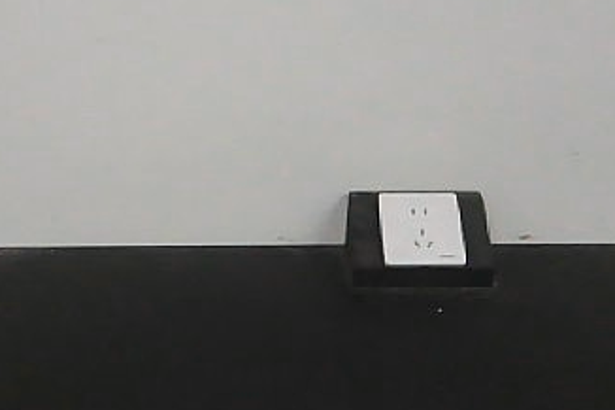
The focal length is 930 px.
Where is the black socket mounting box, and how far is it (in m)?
(397, 240), 0.969 m
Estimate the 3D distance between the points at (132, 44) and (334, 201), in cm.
28.0
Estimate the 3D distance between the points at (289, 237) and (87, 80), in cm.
28.4
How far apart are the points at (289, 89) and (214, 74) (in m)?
0.081
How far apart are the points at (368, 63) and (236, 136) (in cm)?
16.1
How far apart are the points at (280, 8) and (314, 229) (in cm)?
25.6
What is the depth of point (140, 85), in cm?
97.0
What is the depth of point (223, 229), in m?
1.047
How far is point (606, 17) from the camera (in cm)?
95.5
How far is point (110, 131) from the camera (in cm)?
99.4
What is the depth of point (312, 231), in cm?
104.7
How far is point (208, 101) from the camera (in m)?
0.984
